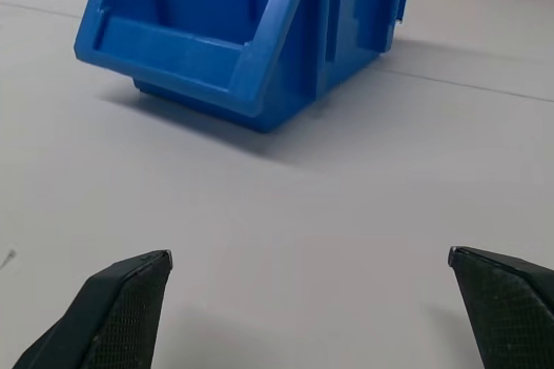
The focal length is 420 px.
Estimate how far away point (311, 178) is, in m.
0.179
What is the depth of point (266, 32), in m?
0.167
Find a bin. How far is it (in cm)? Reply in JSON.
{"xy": [245, 48], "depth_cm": 17.2}
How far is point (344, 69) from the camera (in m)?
0.237
